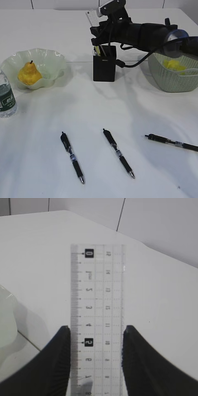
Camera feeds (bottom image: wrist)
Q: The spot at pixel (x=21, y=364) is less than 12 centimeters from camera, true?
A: No.
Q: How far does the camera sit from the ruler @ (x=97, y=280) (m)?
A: 0.121 meters.
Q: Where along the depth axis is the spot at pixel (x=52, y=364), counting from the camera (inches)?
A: 3.1 inches.
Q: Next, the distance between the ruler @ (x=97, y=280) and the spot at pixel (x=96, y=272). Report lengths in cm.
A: 0.5 centimeters.
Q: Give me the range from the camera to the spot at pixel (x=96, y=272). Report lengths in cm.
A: 12.0 centimeters.
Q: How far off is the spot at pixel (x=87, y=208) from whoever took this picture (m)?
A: 0.866 meters.
